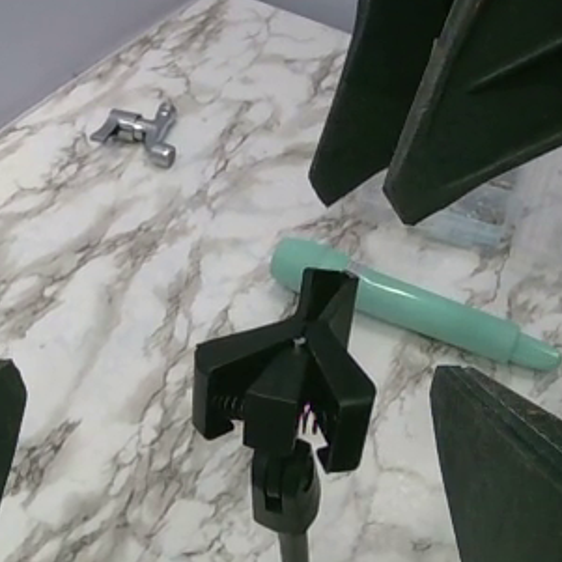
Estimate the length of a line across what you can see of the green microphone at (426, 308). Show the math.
Actual size ≈ 23.1 cm
Edges: (275, 255), (560, 356)
Size in the image = sqrt((560 - 275)^2 + (356 - 255)^2) = 302 px
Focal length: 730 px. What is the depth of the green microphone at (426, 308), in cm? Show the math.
Distance = focal length * actual size / size in the image = 730 * 23.1 / 302 = 55.8 cm
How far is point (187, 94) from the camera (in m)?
0.80
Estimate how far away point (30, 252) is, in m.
0.66
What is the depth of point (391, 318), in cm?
57.3
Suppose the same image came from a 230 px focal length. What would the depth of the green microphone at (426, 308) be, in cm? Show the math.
Distance = focal length * actual size / size in the image = 230 * 23.1 / 302 = 17.6 cm
